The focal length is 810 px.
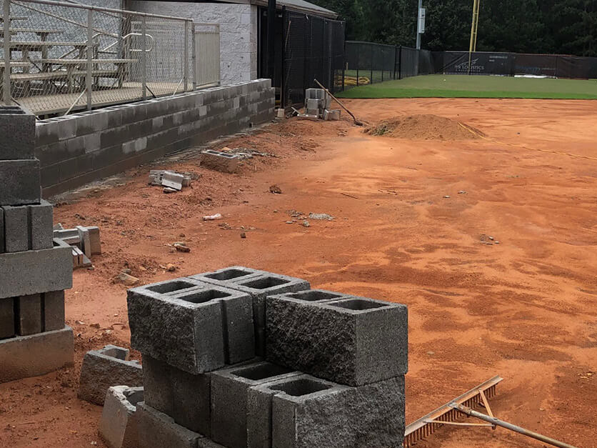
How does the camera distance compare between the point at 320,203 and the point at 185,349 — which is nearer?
the point at 185,349

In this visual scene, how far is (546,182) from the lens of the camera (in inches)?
564

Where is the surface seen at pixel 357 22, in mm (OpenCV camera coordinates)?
(5191, -17780, 70747)

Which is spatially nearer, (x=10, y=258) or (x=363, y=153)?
(x=10, y=258)

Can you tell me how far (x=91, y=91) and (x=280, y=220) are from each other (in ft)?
13.4

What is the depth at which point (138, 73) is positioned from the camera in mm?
16013

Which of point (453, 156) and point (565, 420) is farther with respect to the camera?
point (453, 156)

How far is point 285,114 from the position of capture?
935 inches

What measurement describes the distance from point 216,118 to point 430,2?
4767 cm

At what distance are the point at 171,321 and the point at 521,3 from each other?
73038 millimetres

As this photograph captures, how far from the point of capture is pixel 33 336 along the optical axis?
18.8 ft

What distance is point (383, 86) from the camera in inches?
1630

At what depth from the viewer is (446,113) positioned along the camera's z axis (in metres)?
28.5

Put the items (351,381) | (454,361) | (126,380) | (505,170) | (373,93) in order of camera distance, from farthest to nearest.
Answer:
(373,93), (505,170), (454,361), (126,380), (351,381)

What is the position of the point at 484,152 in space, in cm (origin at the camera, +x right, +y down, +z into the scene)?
(417, -160, 1795)

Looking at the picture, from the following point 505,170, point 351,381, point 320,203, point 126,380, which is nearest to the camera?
point 351,381

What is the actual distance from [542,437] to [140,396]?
2.42m

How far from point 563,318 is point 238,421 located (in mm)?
4649

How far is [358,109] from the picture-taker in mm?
29032

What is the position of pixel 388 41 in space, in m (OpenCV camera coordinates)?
(7.53, -15.30, 67.29)

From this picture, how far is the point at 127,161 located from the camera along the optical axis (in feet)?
45.7

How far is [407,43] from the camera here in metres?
63.9

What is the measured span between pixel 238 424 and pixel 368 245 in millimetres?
6340
